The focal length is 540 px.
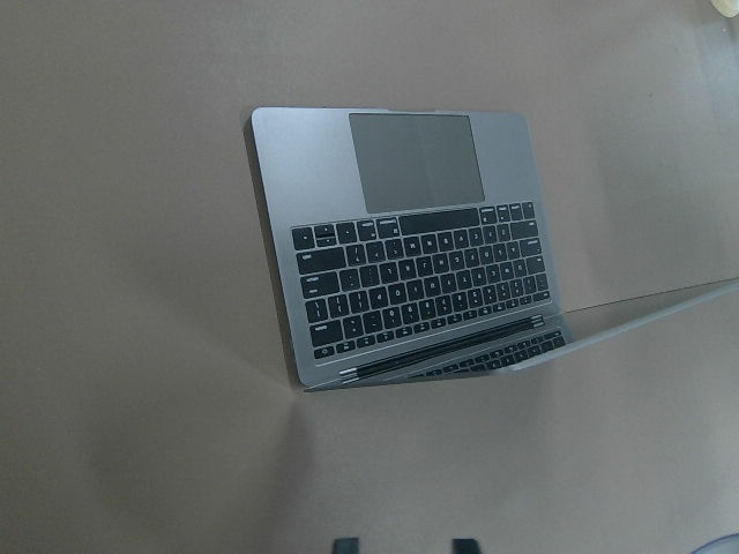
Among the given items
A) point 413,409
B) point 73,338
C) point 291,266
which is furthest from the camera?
point 413,409

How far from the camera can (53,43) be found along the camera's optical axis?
33.6 cm

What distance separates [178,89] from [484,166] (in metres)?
0.283

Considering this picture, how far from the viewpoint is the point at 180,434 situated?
352 mm

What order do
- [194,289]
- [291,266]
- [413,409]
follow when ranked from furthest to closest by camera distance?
[413,409]
[291,266]
[194,289]

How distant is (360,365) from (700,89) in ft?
2.330

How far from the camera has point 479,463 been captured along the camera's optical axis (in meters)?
0.487

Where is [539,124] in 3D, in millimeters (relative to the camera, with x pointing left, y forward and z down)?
(-184, 583, -170)

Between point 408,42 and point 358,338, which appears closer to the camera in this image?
point 358,338

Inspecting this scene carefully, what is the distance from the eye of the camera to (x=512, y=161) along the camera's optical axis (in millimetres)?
540

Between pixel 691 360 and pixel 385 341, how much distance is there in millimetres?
486

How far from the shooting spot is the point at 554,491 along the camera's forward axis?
0.536 meters

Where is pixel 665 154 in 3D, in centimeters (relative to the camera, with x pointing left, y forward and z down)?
(-39.5, 71.7, -16.9)

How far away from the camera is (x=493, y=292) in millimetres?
505

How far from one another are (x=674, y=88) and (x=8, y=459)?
0.858 m

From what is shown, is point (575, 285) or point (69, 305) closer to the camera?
point (69, 305)

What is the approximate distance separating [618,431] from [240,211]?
0.479 metres

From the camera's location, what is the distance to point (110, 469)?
328 mm

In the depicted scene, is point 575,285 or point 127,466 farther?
point 575,285

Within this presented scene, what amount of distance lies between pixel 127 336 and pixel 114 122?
0.140 m

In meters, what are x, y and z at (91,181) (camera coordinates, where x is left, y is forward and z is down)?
(0.176, 0.339, -0.062)

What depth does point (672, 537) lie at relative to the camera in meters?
0.636

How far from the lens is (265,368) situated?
0.387 meters
